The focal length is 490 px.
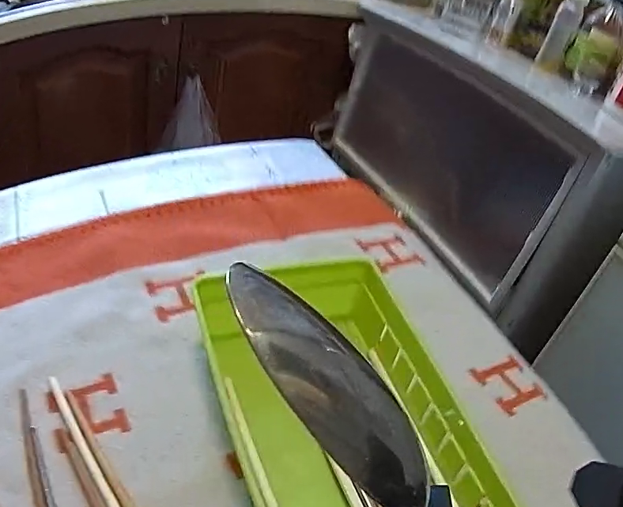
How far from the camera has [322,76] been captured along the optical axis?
3.430 ft

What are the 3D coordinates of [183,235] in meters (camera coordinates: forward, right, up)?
(0.388, -0.104, 0.018)

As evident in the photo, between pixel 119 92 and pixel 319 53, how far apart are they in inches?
16.33

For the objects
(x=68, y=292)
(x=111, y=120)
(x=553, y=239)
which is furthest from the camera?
(x=111, y=120)

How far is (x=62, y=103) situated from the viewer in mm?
806

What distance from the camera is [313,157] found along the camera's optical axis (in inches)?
21.10

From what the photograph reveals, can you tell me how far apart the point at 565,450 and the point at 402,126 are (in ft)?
2.37

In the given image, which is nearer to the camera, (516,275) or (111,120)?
(516,275)

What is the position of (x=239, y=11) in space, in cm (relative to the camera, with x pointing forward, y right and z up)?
(85.9, -15.7, 47.6)

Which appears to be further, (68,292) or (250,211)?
(250,211)

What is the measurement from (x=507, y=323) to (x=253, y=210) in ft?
1.62

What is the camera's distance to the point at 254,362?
0.29m

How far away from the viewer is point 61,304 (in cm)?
31.5

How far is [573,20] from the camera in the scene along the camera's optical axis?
0.73 meters

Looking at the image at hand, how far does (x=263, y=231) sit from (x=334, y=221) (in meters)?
0.07

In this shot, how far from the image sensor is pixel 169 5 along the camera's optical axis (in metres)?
0.79

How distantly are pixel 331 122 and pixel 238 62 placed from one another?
0.27 m

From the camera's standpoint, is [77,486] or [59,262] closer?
[77,486]

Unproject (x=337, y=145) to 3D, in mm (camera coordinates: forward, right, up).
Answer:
(1078, 52, 245)

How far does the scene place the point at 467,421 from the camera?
22.5 centimetres

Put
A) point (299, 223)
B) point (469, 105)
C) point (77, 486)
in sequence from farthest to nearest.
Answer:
point (469, 105), point (299, 223), point (77, 486)

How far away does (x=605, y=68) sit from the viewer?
2.227 feet

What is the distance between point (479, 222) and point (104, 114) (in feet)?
2.35
